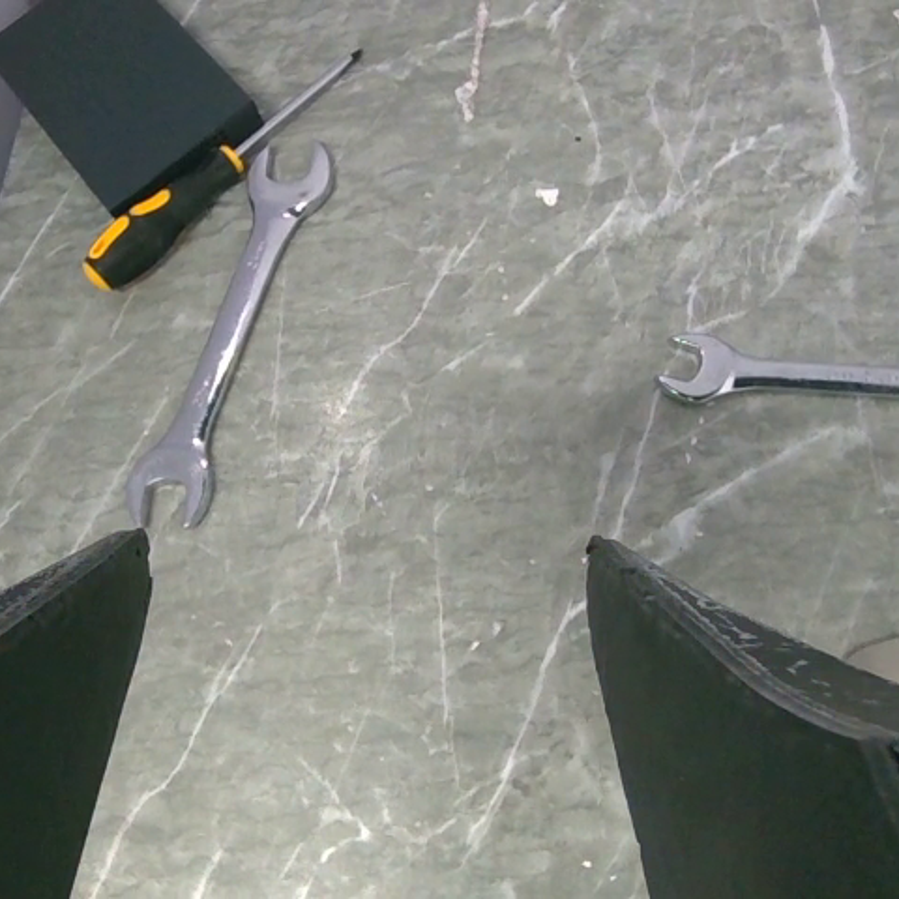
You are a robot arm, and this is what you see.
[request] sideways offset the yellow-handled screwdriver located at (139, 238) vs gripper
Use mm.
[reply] Something like 133 mm left.
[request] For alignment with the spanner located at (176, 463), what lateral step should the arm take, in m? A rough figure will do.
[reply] Best guess: 0.11 m left.
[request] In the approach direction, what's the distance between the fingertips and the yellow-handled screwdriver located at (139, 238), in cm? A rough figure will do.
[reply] 27 cm ahead.
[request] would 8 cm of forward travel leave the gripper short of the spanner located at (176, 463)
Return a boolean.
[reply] True
